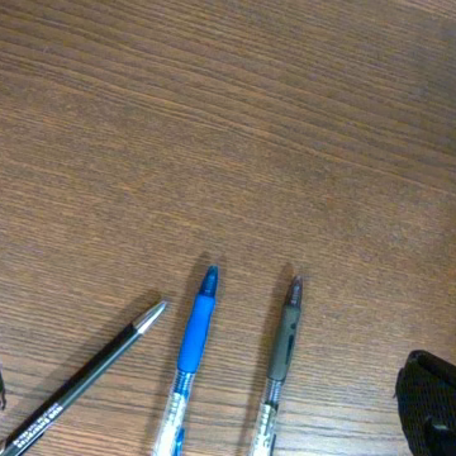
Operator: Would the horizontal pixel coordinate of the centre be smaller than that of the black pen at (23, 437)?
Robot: no
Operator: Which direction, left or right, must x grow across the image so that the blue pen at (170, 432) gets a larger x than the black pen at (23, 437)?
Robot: right
